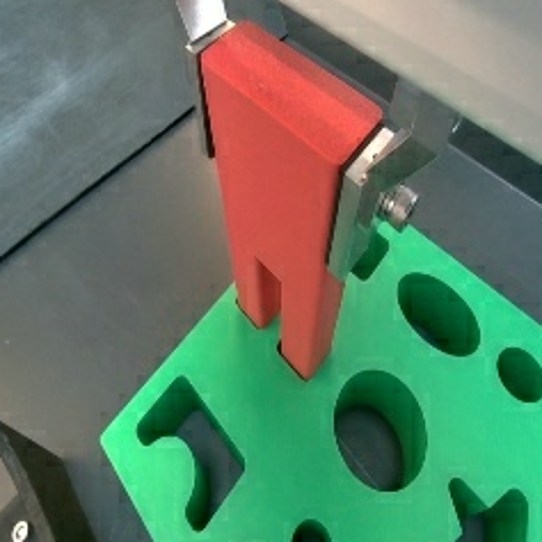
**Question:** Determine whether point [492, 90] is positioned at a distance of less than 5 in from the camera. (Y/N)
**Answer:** Y.

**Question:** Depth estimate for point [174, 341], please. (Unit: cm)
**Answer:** 29.2 cm.

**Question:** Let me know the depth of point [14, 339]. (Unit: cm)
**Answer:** 29.8 cm.

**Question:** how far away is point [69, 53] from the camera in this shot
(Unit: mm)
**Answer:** 358 mm.

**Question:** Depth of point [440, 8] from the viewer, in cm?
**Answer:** 6.7 cm.

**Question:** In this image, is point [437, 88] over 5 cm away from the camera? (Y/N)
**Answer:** Y.

